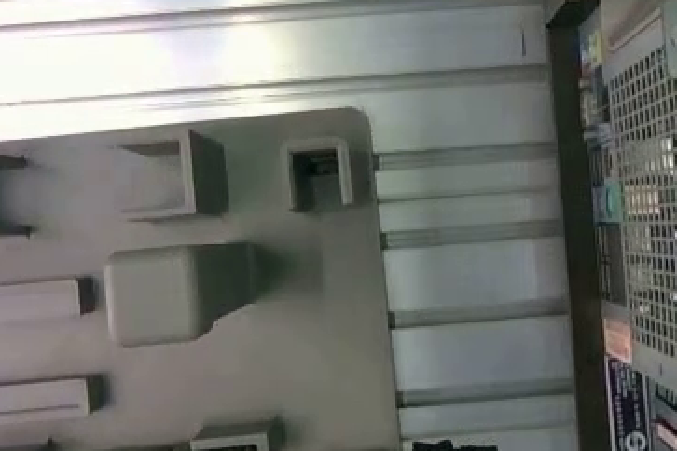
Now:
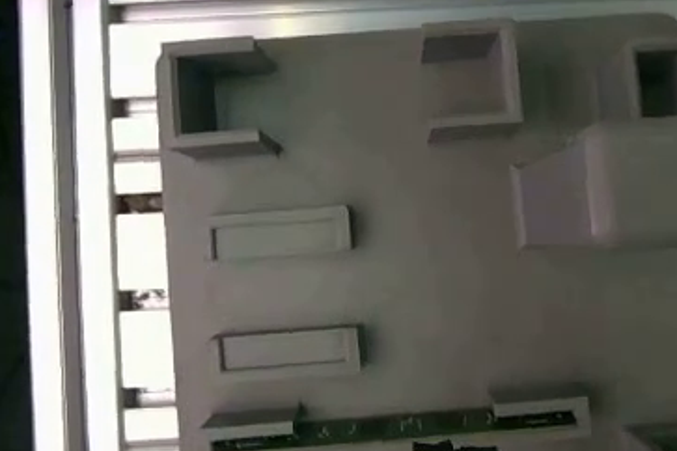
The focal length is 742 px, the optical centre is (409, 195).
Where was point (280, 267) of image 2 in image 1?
[29, 328]
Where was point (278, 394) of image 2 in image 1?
[25, 433]
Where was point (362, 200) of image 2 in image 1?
[94, 272]
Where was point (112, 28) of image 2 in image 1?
out of view
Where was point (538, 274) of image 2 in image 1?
[242, 330]
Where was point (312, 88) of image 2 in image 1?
[54, 180]
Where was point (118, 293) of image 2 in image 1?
out of view
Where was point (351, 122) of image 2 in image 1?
[86, 207]
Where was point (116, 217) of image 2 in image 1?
out of view
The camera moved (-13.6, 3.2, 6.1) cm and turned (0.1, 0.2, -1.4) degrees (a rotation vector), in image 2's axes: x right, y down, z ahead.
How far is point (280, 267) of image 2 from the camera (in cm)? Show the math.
Match in image 1: (29, 328)
Lens distortion: small
With the camera's turn undone = (29, 328) rotated by (-0.1, -0.2, 1.4) degrees = (22, 320)
Shift in x = 22 − 280 = -258 px
Pixels from centre = 22 − 409 = -387 px
Depth = (focal length × move right − pixels from centre × move ahead) ÷ shift = (742 × (-13.6) − (-387) × 6.1) ÷ (-258) = (-10091.2 − (-2360.7)) ÷ (-258) = -7730.5 ÷ (-258) = 30.0 cm
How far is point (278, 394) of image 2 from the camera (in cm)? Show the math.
Match in image 1: (25, 433)
Lens distortion: small
With the camera's turn undone = (25, 433) rotated by (-0.1, -0.2, 1.4) degrees = (16, 425)
Shift in x = 16 − 278 = -262 px
Pixels from centre = 16 − 409 = -393 px
Depth = (focal length × move right − pixels from centre × move ahead) ÷ shift = (742 × (-13.6) − (-393) × 6.1) ÷ (-262) = (-10091.2 − (-2397.3)) ÷ (-262) = -7693.9 ÷ (-262) = 29.4 cm
